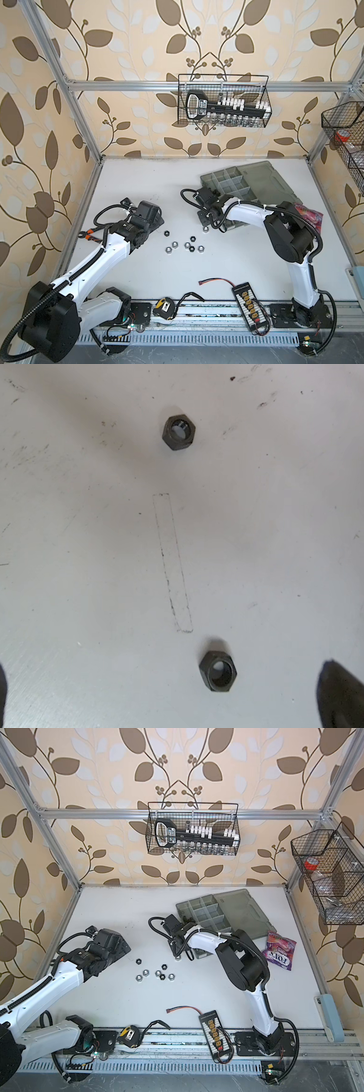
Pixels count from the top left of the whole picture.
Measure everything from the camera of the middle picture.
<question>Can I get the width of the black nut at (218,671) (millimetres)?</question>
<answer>Approximately 24 millimetres.</answer>
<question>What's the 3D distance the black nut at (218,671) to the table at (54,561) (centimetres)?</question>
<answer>Approximately 12.7 centimetres.</answer>
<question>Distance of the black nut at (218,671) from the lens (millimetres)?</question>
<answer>Approximately 210 millimetres.</answer>
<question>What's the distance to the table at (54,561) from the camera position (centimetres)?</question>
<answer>Approximately 19.6 centimetres.</answer>
